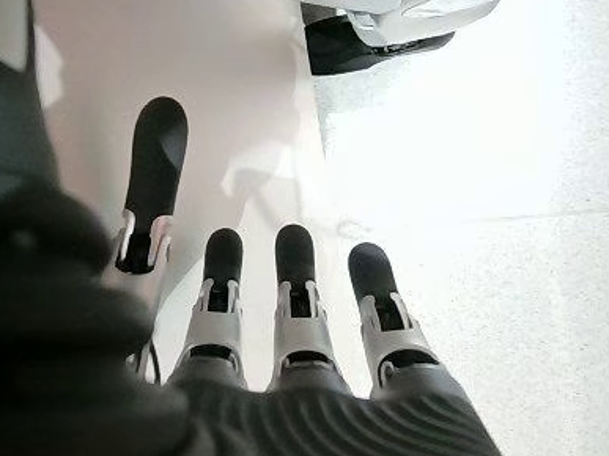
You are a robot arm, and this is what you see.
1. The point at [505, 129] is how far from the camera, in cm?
Close to 63.0 centimeters.
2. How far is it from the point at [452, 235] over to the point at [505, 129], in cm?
It's about 14.4 centimeters.
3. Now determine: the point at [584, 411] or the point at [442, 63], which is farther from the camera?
The farther one is the point at [584, 411].
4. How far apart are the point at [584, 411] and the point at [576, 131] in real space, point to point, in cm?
~34.1 centimeters
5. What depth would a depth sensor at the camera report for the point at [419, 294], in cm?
The depth is 69.1 centimeters.
